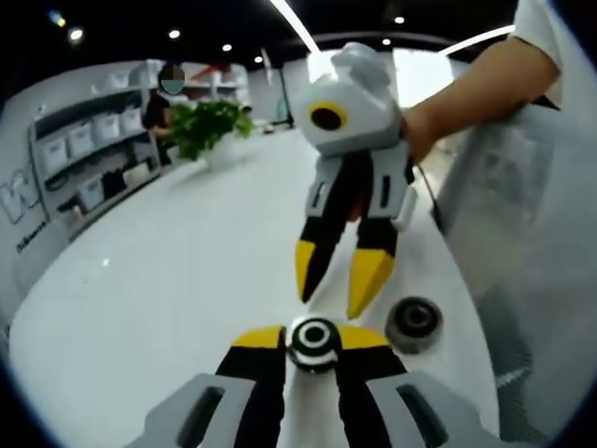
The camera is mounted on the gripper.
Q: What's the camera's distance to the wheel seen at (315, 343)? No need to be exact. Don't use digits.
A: eleven centimetres
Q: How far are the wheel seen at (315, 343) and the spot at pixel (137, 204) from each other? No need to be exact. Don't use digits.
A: eighty-one centimetres
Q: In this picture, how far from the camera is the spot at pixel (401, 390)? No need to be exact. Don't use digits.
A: five centimetres
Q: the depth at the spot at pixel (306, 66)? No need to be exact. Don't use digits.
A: three hundred ninety-eight centimetres
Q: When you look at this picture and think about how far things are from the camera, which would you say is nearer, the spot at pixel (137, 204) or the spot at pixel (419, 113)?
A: the spot at pixel (419, 113)
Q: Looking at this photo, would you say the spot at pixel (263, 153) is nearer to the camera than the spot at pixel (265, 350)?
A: no
